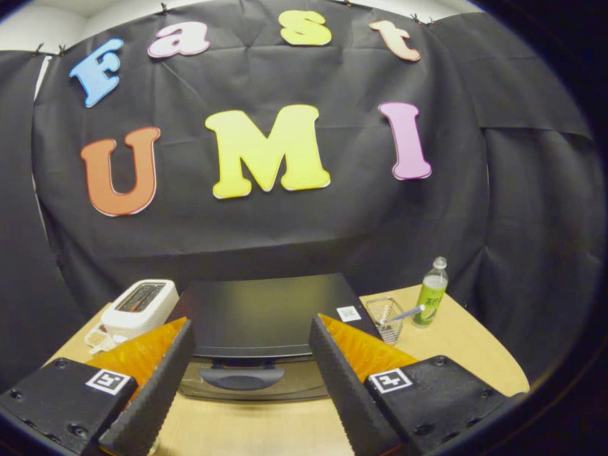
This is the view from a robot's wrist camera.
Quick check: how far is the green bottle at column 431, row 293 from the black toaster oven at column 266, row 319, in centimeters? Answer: around 36.6 centimeters
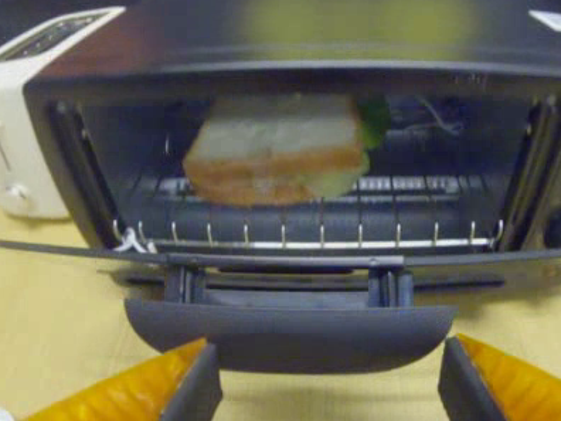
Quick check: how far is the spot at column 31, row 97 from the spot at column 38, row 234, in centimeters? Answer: around 19.5 centimeters
